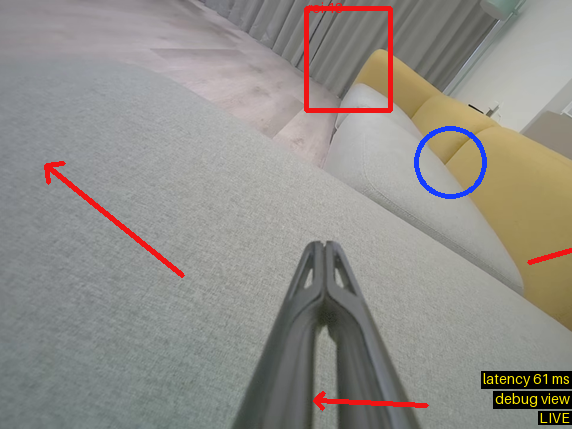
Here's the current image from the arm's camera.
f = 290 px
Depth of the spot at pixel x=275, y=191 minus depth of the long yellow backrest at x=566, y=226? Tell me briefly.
Approximately -0.409 m.

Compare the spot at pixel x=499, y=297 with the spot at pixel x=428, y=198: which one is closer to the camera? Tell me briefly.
That's the spot at pixel x=499, y=297.

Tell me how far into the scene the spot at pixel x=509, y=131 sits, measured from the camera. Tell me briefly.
About 1.271 m.

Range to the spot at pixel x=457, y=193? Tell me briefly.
It's 0.894 m away.

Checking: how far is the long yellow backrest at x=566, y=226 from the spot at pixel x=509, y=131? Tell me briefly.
I'd say 0.771 m.

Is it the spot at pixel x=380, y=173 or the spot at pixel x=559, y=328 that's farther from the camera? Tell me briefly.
The farther one is the spot at pixel x=380, y=173.

